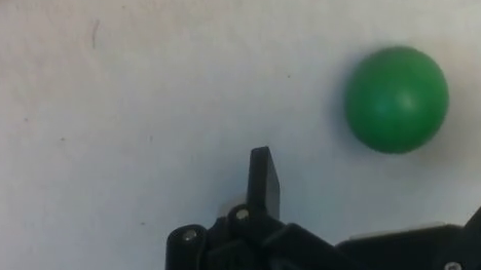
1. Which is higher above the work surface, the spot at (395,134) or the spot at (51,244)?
the spot at (395,134)
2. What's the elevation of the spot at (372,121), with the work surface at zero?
36 millimeters
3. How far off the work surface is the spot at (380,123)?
38 millimeters
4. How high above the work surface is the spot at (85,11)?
0 millimeters
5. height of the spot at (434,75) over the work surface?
28 millimeters
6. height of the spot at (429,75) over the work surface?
30 millimeters
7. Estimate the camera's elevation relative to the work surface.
257 millimeters
